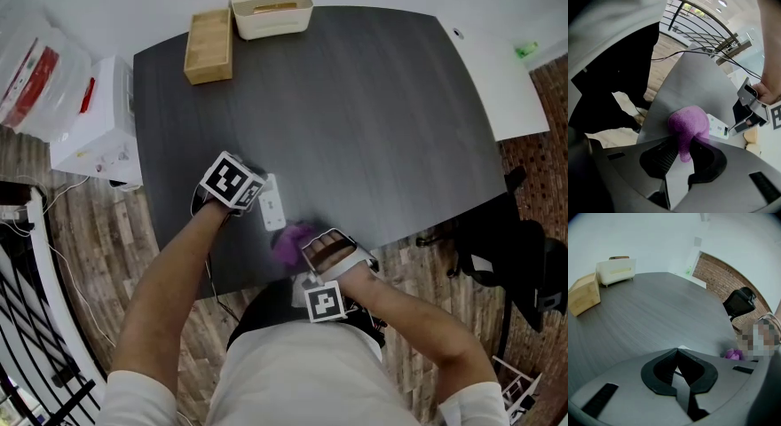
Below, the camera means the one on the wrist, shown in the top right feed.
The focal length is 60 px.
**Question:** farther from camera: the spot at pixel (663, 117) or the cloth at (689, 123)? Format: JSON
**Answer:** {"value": "spot at pixel (663, 117)"}

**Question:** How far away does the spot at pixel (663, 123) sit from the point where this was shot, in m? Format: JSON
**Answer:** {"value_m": 0.134}

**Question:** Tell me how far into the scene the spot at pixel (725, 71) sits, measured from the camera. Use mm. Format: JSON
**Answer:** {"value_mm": 458}

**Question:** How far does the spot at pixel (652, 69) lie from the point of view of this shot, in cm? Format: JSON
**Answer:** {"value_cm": 116.0}

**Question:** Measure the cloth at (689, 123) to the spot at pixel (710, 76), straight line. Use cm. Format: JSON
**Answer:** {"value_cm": 27.8}

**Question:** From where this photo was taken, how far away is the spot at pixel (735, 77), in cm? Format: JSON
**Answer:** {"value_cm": 38.8}

